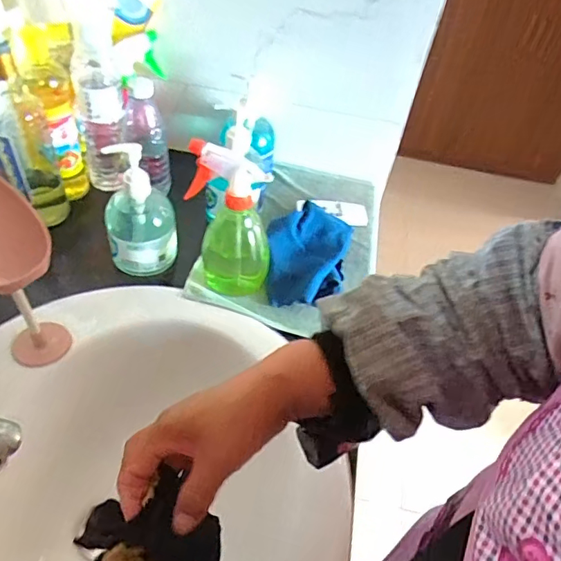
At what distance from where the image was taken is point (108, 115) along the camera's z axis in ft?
2.183

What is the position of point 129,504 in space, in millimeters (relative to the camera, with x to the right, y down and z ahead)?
(-104, 154, 331)

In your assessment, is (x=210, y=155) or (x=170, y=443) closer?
(x=170, y=443)

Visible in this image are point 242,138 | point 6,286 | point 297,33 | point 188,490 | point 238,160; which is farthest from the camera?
point 297,33

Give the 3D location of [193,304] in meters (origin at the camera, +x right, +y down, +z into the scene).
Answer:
(-0.106, 0.029, 0.596)

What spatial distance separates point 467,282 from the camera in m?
0.342

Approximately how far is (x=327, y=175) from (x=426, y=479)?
0.853 meters

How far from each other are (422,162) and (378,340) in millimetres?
2373

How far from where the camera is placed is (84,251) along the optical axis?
2.583 feet

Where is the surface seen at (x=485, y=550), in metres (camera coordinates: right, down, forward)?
(0.101, 0.134, 0.245)

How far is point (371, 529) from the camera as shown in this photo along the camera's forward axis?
1255mm

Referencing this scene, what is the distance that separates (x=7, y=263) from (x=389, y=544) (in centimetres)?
117.7

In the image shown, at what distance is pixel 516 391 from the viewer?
35.0cm

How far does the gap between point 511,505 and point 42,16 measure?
672 millimetres

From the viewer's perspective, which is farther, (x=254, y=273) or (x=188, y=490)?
(x=254, y=273)

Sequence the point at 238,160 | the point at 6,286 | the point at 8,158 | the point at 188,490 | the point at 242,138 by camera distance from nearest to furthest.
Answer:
1. the point at 188,490
2. the point at 6,286
3. the point at 238,160
4. the point at 8,158
5. the point at 242,138

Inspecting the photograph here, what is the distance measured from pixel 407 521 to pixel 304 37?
1132mm

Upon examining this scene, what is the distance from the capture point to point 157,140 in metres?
0.685

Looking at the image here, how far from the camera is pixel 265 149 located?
2.527ft

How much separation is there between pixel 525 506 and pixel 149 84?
620 mm

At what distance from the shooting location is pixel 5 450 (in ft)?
1.332

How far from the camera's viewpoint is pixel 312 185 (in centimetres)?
81.9

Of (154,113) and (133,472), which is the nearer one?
(133,472)
